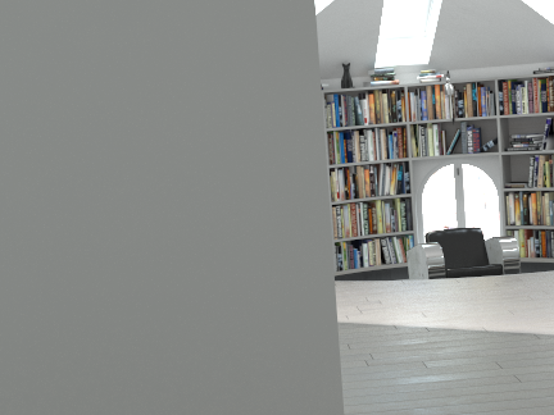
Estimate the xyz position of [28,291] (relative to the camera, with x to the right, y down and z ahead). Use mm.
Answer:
(-807, 273, 3696)

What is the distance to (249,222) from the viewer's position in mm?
3714

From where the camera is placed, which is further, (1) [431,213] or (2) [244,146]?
(1) [431,213]

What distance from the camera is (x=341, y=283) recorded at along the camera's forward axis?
7.82m

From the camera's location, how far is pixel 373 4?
11.0 m

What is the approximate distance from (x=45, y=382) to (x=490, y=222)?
112ft

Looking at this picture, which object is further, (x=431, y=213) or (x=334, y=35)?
(x=431, y=213)

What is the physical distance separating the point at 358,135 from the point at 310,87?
8.24 m

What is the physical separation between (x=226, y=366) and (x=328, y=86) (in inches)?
334

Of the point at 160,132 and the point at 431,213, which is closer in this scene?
the point at 160,132

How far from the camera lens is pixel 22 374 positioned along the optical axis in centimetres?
372

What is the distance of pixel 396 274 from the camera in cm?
1202

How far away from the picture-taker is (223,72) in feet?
12.0

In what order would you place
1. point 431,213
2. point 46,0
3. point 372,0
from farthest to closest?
point 431,213, point 372,0, point 46,0

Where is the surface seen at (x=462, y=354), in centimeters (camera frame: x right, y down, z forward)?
(90, 71, 548)

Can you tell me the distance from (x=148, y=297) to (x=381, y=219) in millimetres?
8394

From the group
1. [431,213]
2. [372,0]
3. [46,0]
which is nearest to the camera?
[46,0]

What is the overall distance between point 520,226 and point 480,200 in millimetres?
25358

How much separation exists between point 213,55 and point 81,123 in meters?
0.48

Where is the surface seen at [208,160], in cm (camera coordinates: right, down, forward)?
(-22, -15, 369)

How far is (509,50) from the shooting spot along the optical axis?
38.3ft

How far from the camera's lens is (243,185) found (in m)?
3.70

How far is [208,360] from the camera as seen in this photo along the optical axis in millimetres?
3748
